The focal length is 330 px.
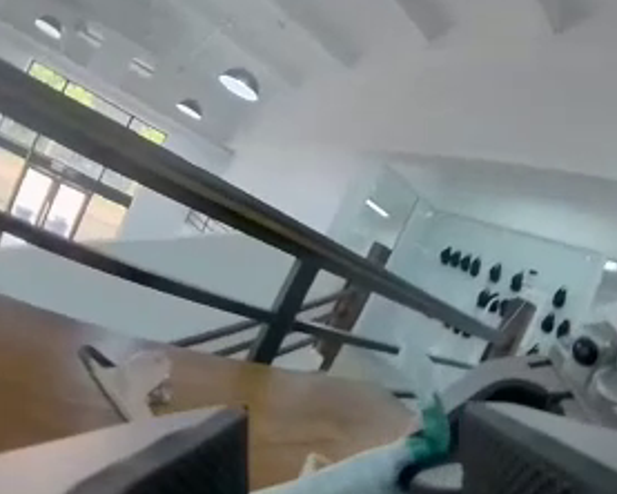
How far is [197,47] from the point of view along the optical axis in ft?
18.278

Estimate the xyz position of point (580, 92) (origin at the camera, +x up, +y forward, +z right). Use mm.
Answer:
(1187, 1904, 2007)

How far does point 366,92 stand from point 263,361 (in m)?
3.999

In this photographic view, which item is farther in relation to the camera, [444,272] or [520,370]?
[444,272]

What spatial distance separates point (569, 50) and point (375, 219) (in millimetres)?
3265

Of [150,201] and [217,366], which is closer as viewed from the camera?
[217,366]

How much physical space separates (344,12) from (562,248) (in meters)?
4.021

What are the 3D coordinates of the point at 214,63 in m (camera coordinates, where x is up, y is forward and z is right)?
(3.429, 5.833, -1.816)

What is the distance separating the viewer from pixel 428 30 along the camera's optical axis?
3.213 m

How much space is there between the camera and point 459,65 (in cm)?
296.0

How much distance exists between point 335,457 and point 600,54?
10.435 feet

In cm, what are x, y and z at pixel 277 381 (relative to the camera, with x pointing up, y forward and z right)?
(-25.4, 61.2, -6.2)

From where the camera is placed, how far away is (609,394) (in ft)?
0.415

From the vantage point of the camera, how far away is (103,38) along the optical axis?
5041 mm

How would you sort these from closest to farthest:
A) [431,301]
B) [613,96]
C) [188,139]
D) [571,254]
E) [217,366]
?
[217,366] < [431,301] < [613,96] < [571,254] < [188,139]

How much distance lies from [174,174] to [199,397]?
39.8cm

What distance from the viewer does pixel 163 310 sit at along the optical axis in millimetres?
2158

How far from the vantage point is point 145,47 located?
216.90 inches

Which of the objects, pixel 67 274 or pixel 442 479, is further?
pixel 67 274

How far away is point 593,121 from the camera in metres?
1.779

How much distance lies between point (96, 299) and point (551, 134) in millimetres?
3274

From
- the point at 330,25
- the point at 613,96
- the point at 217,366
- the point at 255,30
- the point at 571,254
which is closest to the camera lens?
the point at 217,366

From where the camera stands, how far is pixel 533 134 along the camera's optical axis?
2135 millimetres
